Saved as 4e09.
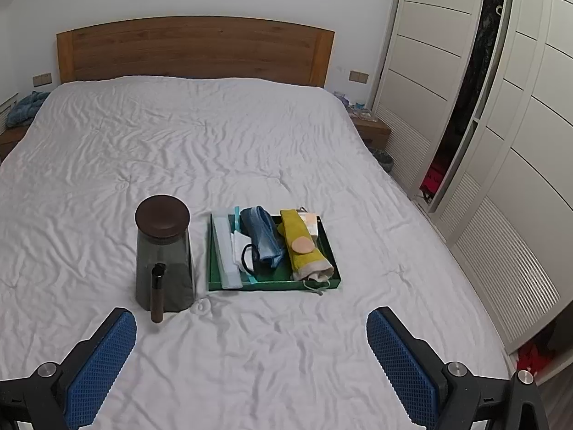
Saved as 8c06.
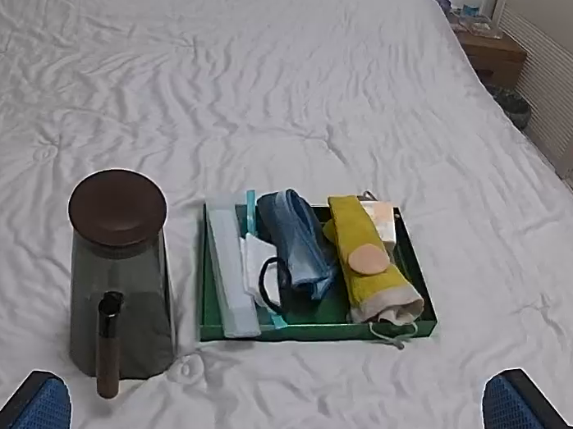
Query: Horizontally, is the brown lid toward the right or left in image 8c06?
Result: left
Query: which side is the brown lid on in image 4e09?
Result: left
